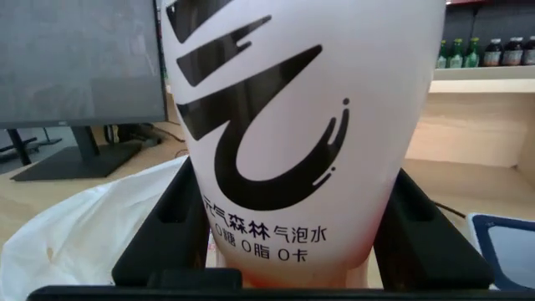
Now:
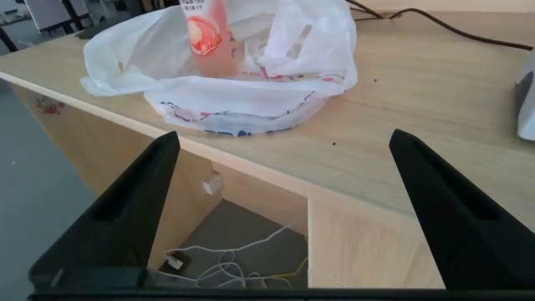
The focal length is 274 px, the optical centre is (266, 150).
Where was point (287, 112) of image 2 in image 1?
out of view
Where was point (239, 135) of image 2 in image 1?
out of view
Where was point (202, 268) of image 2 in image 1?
out of view
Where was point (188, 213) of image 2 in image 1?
out of view
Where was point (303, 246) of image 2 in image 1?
out of view
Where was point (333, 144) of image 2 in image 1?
out of view
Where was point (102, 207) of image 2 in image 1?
on the gripper
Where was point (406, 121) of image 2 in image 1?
out of view
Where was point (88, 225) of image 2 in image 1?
on the gripper
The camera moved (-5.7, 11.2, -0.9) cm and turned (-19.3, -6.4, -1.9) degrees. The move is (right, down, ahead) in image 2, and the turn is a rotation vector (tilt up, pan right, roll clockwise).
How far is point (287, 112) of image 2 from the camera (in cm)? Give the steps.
Match in image 1: out of view, so can't triangulate
Depth by eye ≈ 24.7 cm
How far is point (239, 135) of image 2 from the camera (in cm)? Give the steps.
Match in image 1: out of view, so can't triangulate
Depth by eye ≈ 25.9 cm
